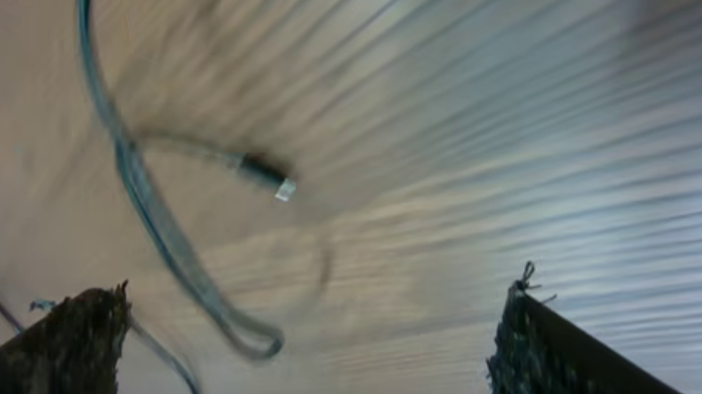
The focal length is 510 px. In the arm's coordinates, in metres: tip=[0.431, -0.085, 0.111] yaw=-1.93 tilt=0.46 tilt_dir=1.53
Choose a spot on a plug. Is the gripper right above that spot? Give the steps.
Plug: pixel (268, 178)
Going straight down, the gripper lands at: (455, 73)
Offset right in the image ≈ -0.084 m
Offset up in the image ≈ -0.078 m
Image right, in the arm's axes = (cos(yaw), sin(yaw)) = (cos(-1.93), sin(-1.93)) = (-0.352, -0.936)
Image up, in the arm's axes = (-sin(yaw), cos(yaw)) = (0.936, -0.352)
Move = offset right × image right + offset up × image up = -0.084 × (-0.352, -0.936) + (-0.078) × (0.936, -0.352) = (-0.043, 0.106) m
New position = tip + move = (0.431, -0.085) + (-0.043, 0.106) = (0.388, 0.021) m
Distance to move = √((-0.043)² + 0.106²) = 0.114 m
Lined up (within 0.02 m)? 0.114 ≥ 0.02, so no
